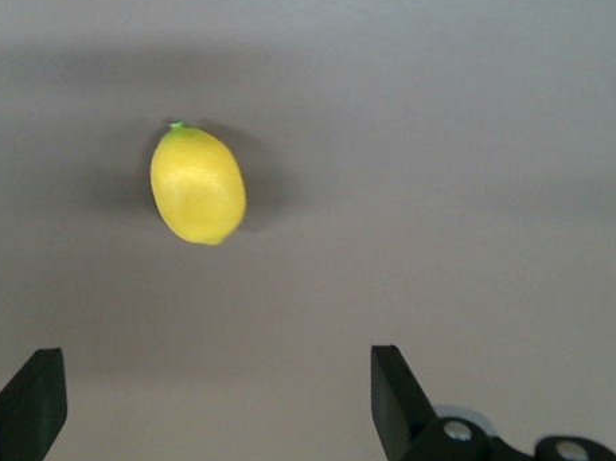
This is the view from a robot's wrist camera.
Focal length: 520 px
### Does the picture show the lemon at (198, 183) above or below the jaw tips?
In the picture, the lemon at (198, 183) is above the jaw tips.

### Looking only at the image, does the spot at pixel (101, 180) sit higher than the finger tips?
Yes.

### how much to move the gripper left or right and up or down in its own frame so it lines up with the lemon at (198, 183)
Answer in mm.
Move 25 mm to the left and 25 mm up.

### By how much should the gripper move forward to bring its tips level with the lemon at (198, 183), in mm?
192 mm more.

